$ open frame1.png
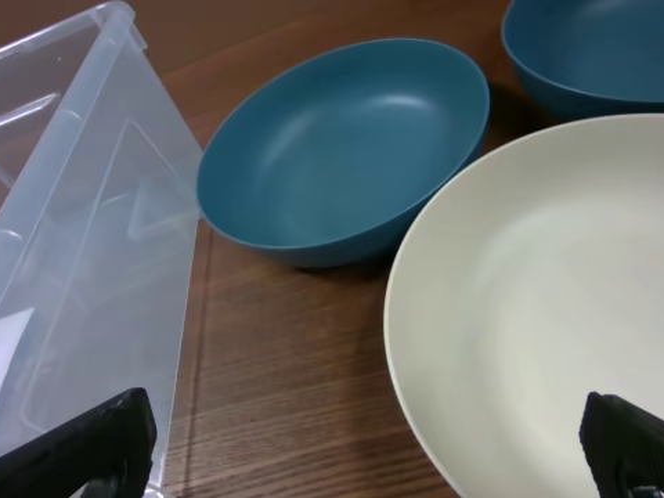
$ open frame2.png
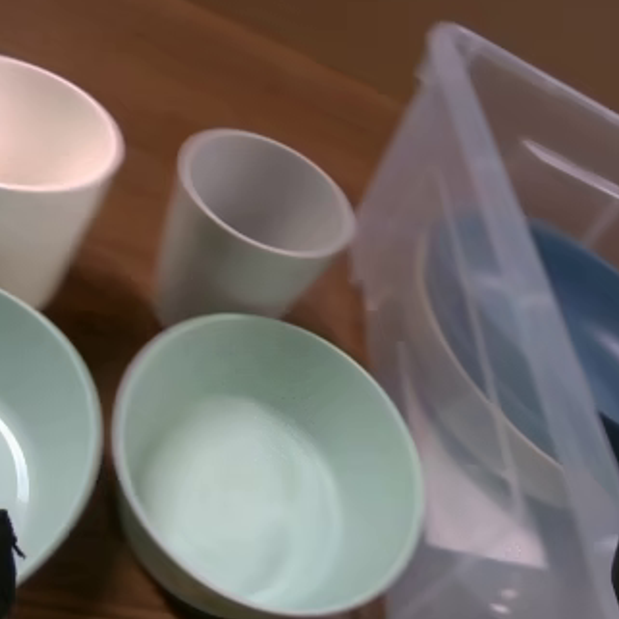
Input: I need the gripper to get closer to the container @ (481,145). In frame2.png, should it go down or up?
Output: up
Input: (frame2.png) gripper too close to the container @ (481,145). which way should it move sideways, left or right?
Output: left
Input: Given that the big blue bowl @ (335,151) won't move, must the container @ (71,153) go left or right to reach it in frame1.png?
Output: right
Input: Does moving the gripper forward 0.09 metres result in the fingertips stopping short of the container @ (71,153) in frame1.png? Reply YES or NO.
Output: YES
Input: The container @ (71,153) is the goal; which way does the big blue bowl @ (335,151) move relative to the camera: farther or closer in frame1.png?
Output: closer
